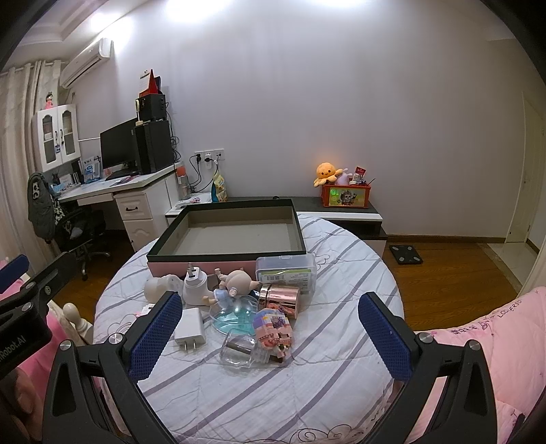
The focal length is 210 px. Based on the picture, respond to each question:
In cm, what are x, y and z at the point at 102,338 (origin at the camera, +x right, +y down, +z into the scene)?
(-26.5, 16.5, 22.5)

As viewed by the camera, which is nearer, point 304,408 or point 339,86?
point 304,408

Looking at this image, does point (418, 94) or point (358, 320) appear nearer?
point (358, 320)

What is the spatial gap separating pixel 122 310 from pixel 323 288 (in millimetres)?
346

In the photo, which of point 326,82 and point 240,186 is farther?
point 240,186

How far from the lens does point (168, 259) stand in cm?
33.1

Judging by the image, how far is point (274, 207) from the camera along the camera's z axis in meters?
0.531

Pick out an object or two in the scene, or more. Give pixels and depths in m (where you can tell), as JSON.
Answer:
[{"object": "open box", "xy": [225, 252]}, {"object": "blue heart dish", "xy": [232, 315], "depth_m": 0.287}, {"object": "small clear case", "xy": [286, 269]}, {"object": "clear glass bottle", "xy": [238, 348]}, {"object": "white charger", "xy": [189, 329], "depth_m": 0.242}, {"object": "round table", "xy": [327, 386], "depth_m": 0.183}]

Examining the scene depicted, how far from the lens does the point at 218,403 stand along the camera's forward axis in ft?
0.552

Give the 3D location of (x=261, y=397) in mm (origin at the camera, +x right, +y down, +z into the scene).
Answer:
(-8, 176, 177)

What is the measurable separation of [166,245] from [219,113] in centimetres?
132.7

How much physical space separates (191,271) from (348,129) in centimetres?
147.3

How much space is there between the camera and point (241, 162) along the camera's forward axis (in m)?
1.522

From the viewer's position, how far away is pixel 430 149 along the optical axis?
1241 mm

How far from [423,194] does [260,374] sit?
1891mm

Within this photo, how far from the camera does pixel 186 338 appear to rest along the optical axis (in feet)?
0.764

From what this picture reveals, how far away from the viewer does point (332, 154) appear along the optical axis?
55.67 inches

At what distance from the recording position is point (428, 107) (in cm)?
107.4
